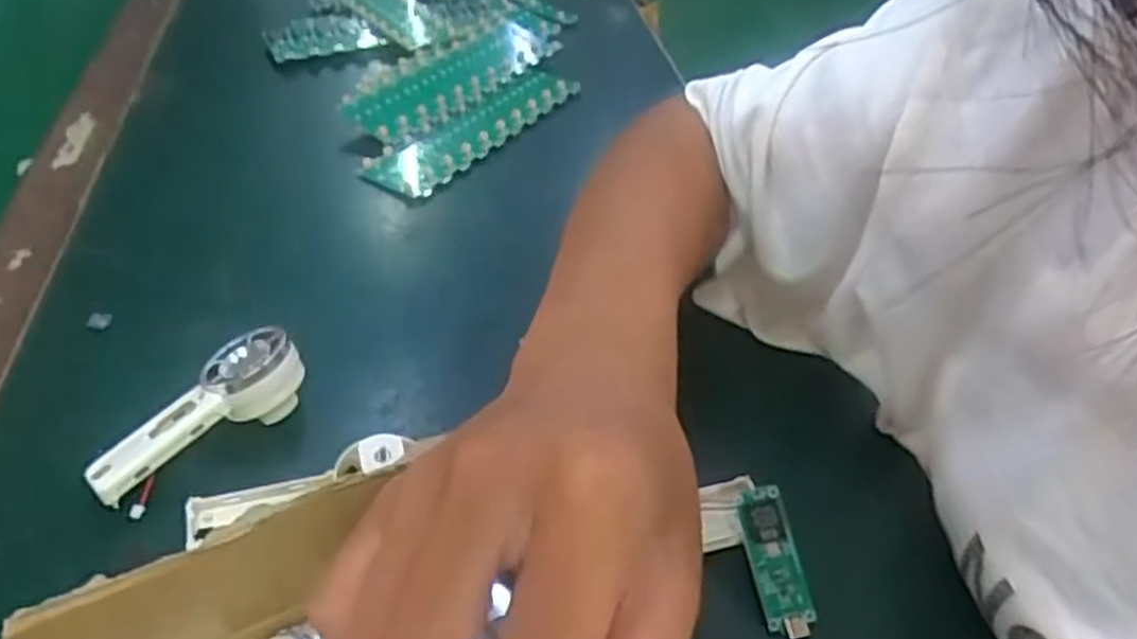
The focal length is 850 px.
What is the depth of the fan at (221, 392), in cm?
34.9
